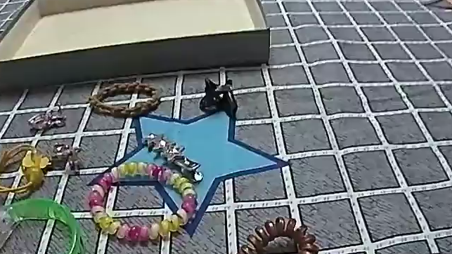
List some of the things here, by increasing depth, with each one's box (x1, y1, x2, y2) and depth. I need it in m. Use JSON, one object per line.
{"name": "colorful bead bracelet", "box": [88, 161, 198, 242], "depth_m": 0.249}
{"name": "silver hair clip", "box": [145, 134, 203, 182], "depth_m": 0.295}
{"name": "silver hair clip", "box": [49, 142, 79, 171], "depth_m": 0.300}
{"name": "silver hair clip", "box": [28, 107, 65, 133], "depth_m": 0.343}
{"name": "brown braided bracelet", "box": [89, 81, 160, 119], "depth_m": 0.354}

